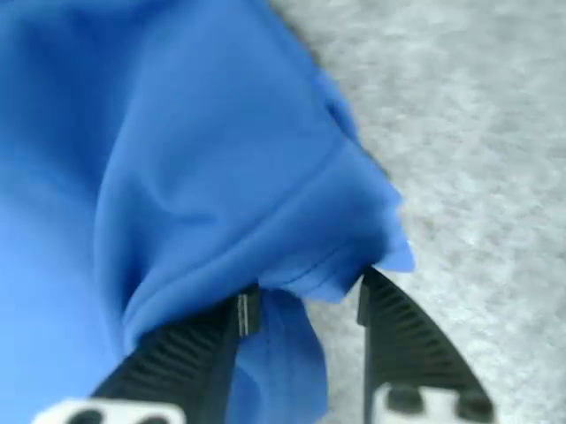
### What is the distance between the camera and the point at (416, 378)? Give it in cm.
The camera is 8.4 cm from the point at (416, 378).

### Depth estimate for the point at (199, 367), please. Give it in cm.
Close to 9.1 cm.

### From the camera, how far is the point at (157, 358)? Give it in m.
Around 0.093 m.

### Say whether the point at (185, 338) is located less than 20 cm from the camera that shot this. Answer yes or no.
Yes.

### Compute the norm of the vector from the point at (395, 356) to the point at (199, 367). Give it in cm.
Roughly 4.4 cm in a straight line.

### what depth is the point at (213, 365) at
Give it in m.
I'd estimate 0.093 m.

